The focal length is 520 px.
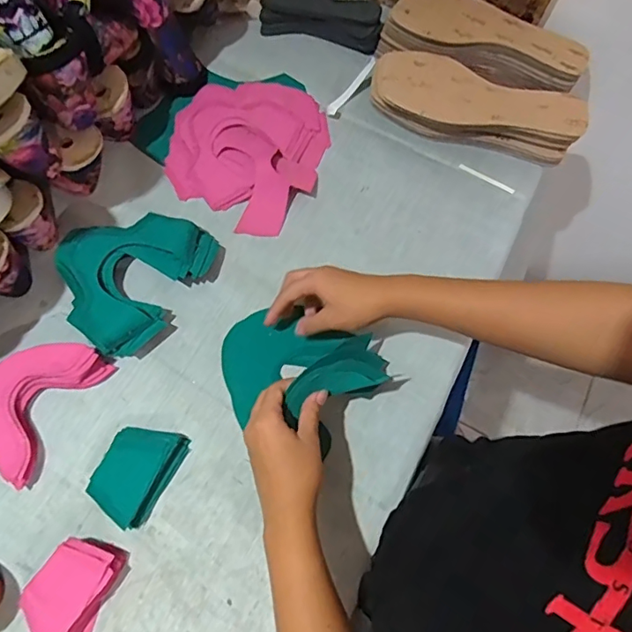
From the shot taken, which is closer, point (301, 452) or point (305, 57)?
point (301, 452)

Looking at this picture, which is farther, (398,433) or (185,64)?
(185,64)

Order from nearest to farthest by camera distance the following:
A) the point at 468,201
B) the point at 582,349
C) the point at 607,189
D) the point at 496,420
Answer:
the point at 582,349, the point at 468,201, the point at 607,189, the point at 496,420

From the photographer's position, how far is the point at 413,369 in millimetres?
554

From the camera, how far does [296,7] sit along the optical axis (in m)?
0.670

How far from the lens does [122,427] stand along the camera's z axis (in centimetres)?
52.9

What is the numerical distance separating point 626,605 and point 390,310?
0.311m

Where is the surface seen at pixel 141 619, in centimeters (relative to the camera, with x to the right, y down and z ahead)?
(-15.7, 27.3, 47.3)

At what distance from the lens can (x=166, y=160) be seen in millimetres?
625

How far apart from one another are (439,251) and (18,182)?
1.493 ft

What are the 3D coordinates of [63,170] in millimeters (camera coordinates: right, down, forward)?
(-262, -151, 531)

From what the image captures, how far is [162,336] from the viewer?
21.99 inches

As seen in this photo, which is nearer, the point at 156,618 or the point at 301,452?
the point at 301,452

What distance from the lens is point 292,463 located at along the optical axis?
0.416 metres

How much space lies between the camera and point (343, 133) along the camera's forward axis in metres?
0.645

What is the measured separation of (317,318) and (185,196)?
238 mm

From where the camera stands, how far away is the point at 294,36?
68.4 centimetres

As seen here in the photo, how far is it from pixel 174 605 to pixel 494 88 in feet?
2.091

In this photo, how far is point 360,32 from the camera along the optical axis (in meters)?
0.657

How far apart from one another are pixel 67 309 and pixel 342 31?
0.485 metres

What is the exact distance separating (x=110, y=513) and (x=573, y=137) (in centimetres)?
62.9

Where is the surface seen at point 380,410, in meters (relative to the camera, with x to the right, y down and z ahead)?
(0.066, 0.097, 0.540)

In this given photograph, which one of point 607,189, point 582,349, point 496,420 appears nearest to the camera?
point 582,349
